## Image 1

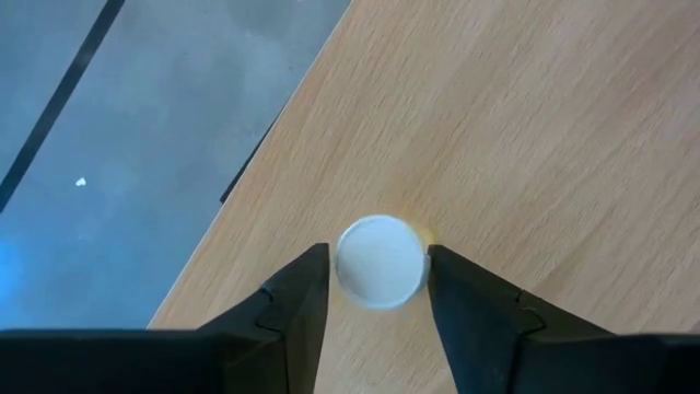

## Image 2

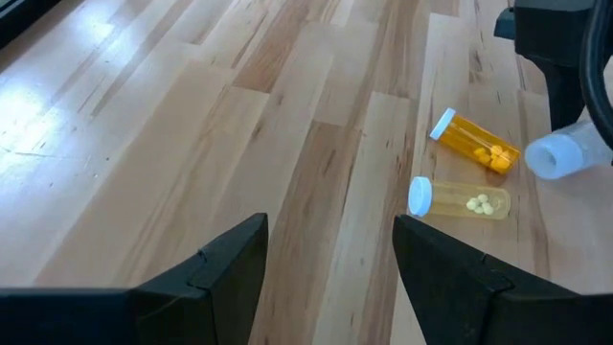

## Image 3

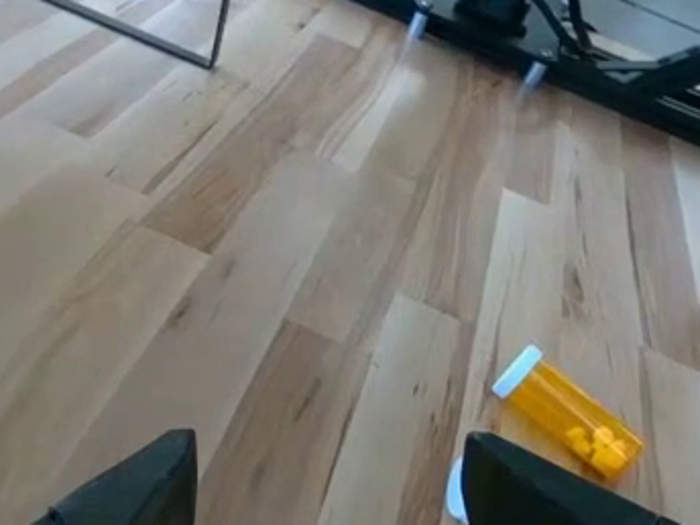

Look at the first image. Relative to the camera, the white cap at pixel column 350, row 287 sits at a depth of 9.8 cm.
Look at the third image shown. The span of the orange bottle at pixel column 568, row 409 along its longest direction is 6.4 cm.
